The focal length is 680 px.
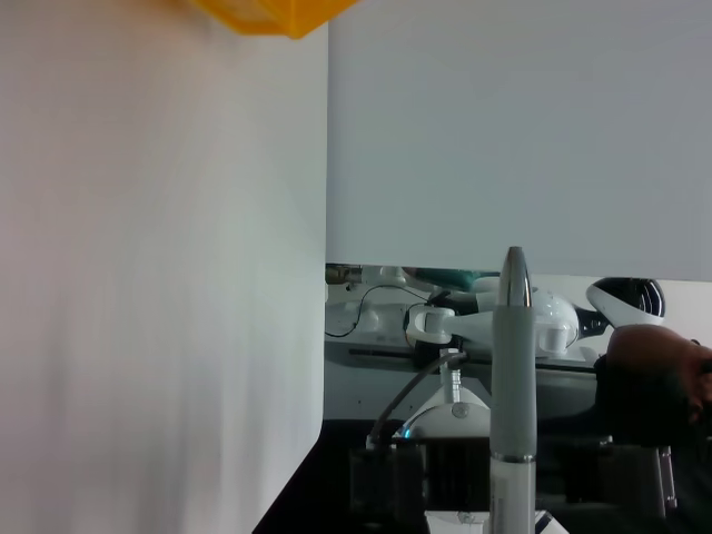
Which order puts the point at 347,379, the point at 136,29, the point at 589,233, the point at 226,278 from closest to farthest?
the point at 136,29
the point at 226,278
the point at 589,233
the point at 347,379

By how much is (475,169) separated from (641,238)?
0.184 metres

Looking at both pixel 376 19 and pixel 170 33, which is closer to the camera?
pixel 170 33

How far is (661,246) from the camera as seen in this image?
27.58 inches

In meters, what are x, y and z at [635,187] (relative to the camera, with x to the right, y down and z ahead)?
(0.294, -0.084, 0.698)

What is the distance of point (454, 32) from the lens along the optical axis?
0.725 metres

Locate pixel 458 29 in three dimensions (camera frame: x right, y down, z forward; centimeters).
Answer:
(11.7, -25.5, 72.3)

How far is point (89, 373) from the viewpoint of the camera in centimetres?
32.6

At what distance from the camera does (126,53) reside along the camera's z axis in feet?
1.128

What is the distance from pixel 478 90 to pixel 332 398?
1.498 meters

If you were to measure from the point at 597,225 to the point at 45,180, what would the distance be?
1.890 feet

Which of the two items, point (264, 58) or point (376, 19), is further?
point (376, 19)

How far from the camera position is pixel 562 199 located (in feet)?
2.359

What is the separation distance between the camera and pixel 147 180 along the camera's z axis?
370mm

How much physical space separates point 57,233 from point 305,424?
45.2cm

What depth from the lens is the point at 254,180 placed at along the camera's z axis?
0.527 meters

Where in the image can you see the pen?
(512, 379)

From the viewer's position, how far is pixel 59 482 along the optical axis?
0.307 m
